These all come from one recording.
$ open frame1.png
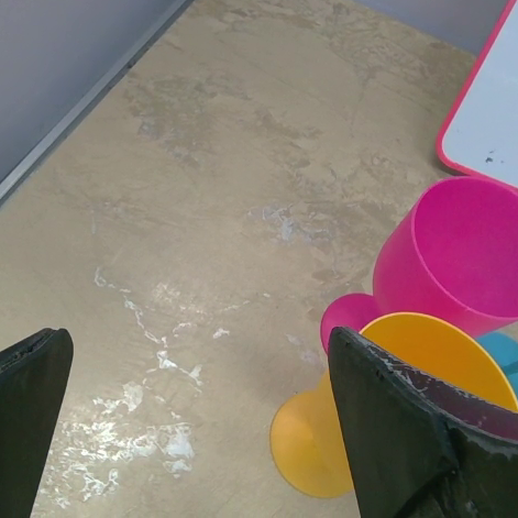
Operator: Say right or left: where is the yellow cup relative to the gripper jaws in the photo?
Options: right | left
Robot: right
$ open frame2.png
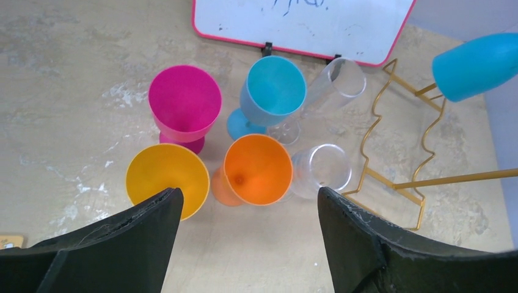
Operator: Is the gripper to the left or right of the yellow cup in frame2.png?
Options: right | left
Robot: right
